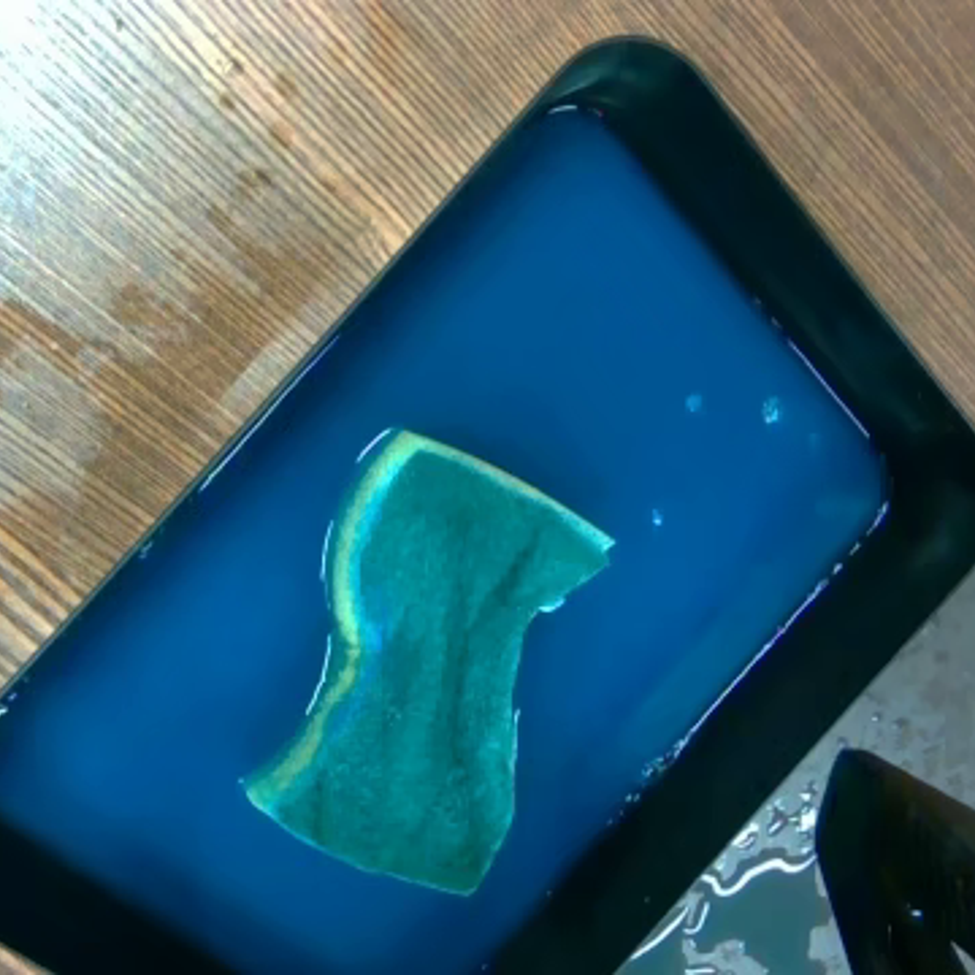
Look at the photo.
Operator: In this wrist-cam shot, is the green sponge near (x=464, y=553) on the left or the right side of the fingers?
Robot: Right
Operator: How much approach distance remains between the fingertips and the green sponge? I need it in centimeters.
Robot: Approximately 12.8 cm
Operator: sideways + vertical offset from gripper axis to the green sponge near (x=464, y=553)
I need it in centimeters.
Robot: Right by 2.2 cm, down by 4.4 cm
